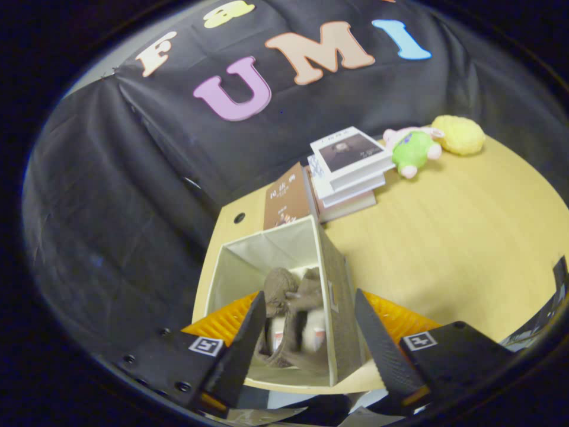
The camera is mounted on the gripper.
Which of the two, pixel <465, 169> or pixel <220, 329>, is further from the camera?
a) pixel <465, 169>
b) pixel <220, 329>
a) pixel <465, 169>
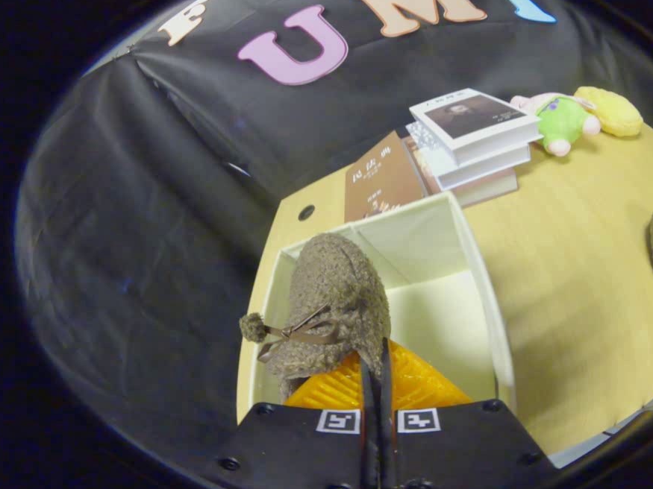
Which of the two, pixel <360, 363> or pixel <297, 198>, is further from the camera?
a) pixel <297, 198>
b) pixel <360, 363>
a) pixel <297, 198>
